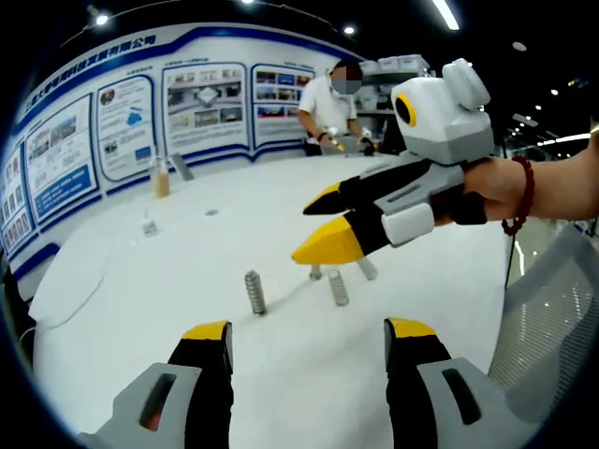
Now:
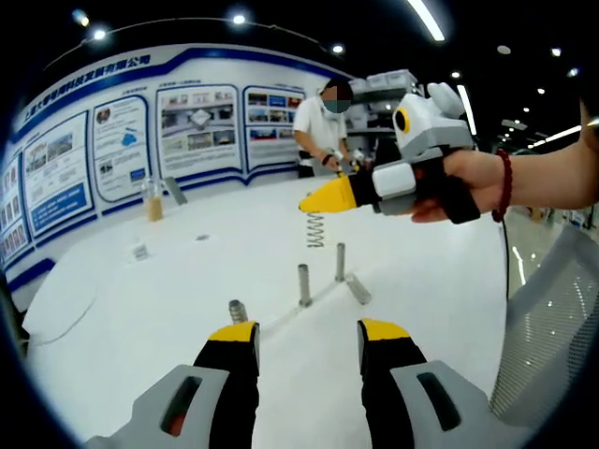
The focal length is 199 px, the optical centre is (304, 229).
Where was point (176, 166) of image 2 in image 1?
[182, 144]
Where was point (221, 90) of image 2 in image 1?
[229, 68]
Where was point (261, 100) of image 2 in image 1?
[269, 78]
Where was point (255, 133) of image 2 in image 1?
[263, 110]
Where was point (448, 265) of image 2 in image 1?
[452, 249]
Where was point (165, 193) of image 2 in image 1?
[171, 170]
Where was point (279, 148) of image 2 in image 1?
[286, 125]
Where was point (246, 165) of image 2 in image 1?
[253, 142]
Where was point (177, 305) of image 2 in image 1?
[187, 278]
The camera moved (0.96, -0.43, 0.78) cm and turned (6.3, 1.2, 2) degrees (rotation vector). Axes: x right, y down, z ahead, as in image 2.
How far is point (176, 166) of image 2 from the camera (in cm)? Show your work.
In image 1: (182, 144)
Lens distortion: too large to triangulate
Depth ≈ 167.9 cm
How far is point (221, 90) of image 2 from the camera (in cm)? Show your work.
In image 1: (229, 68)
Lens distortion: too large to triangulate
Depth ≈ 168.9 cm
